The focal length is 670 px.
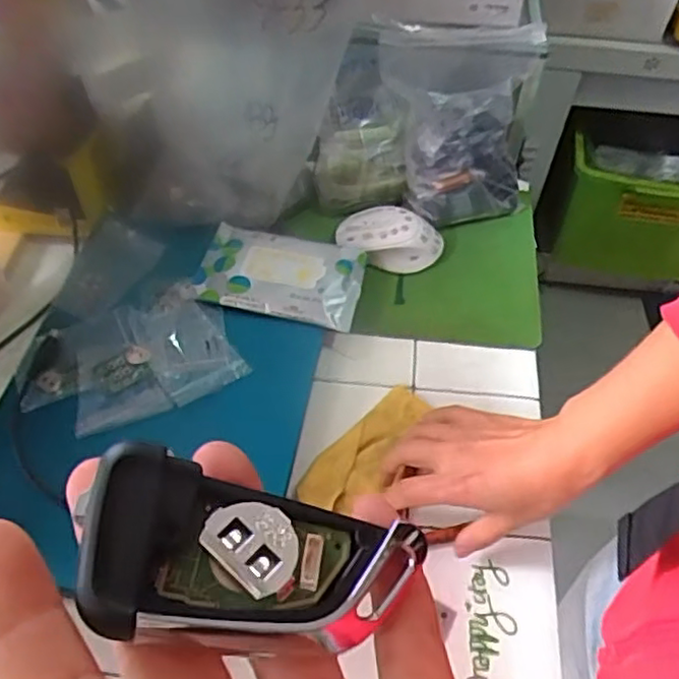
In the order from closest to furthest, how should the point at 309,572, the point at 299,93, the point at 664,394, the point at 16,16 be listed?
1. the point at 309,572
2. the point at 664,394
3. the point at 16,16
4. the point at 299,93

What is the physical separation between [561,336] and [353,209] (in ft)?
2.782

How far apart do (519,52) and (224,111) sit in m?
0.272

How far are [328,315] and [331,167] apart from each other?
162 millimetres

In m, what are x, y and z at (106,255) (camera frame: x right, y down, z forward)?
(-0.211, -0.076, 0.604)

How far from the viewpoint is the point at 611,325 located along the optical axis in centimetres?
138.3

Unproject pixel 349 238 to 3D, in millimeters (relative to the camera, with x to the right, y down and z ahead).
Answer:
(9, -95, 627)

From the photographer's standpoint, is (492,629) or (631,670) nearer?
(631,670)

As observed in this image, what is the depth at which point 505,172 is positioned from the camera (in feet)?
2.148

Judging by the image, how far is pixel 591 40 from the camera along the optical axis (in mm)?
1125

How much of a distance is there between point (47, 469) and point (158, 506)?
40.2cm

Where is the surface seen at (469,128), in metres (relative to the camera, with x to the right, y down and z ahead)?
(0.119, -0.194, 0.615)

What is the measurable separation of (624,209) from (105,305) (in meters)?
1.062

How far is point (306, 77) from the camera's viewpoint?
0.583 meters

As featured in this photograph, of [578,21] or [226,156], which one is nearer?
[226,156]

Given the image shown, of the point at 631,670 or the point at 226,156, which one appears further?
the point at 226,156

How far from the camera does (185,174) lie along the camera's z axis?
0.597 m

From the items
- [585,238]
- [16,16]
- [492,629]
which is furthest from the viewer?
[585,238]

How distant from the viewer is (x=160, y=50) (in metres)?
0.544

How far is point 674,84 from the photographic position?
1.173 m

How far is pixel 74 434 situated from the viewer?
19.82 inches

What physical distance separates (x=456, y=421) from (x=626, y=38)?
961mm

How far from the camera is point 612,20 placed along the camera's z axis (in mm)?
1114
